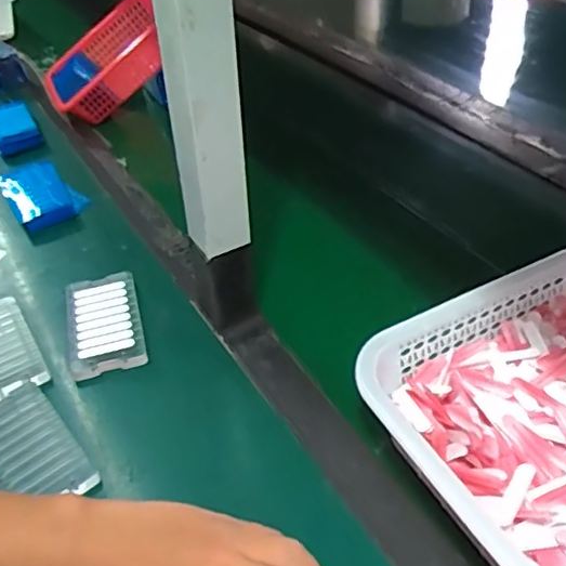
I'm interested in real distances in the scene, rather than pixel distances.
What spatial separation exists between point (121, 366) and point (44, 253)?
22.1 centimetres

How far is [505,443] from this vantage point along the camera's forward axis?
42.7 cm

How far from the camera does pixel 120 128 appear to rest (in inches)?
37.49

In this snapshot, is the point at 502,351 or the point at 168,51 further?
the point at 502,351

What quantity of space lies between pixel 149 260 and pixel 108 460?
0.804 ft

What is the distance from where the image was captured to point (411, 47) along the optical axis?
5.948 ft

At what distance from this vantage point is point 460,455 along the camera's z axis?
42.2 centimetres

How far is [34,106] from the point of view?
98.0cm

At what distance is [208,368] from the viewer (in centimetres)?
54.5

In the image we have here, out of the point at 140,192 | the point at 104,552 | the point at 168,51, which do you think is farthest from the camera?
the point at 140,192

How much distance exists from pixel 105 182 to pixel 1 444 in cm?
40.4

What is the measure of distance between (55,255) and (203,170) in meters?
0.304

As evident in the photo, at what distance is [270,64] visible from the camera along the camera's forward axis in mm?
802

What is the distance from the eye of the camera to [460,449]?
1.385ft

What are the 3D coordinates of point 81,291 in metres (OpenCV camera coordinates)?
(-0.203, 0.009, 0.618)

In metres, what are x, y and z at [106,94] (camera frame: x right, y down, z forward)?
(-0.254, -0.271, 0.884)

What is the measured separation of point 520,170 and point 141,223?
0.470m

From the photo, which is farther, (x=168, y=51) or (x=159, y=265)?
(x=159, y=265)

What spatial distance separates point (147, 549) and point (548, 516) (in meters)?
0.241

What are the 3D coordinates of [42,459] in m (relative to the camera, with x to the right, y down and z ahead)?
(-0.186, 0.137, 0.474)

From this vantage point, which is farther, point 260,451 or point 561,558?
point 260,451

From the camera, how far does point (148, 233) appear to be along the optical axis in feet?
2.294

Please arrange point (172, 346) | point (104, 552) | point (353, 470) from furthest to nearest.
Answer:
point (172, 346), point (353, 470), point (104, 552)
